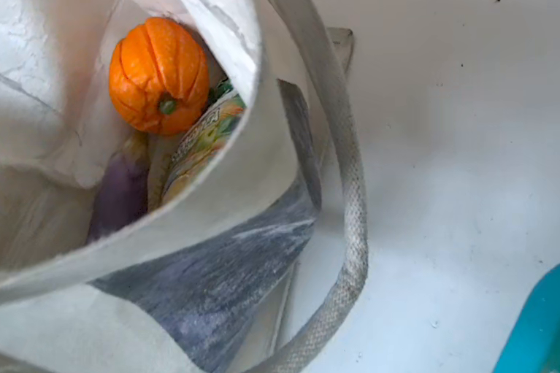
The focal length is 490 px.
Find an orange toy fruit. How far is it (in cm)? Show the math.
Location: (160, 60)
Edges: (110, 72), (208, 79)
Apparent size = sqrt((208 - 110)^2 + (79 - 72)^2) = 98 px
Physical size: about 6.8 cm
Distance from the camera = focal length * physical size / apparent size = 490 * 6.8 / 98 = 34.0 cm
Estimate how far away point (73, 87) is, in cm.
35.2
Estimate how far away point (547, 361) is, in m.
0.181
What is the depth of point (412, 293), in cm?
31.3
